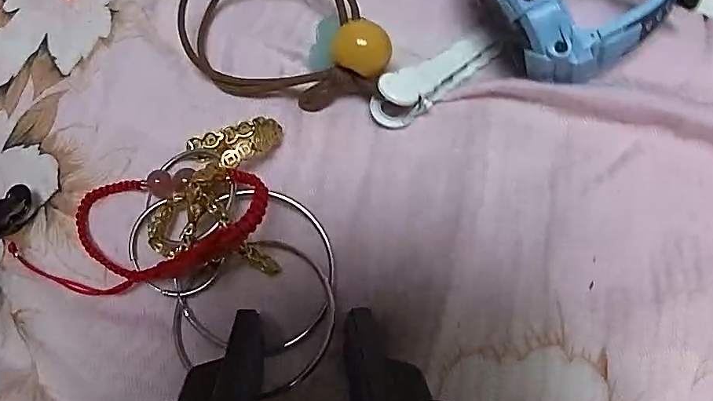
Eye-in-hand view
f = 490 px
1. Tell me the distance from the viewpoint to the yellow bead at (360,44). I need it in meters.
0.134 m
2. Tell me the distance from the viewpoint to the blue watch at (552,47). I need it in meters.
0.116 m
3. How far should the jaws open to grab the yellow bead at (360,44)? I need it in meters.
0.017 m
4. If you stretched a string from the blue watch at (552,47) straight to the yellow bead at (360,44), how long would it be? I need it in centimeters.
5.6 cm
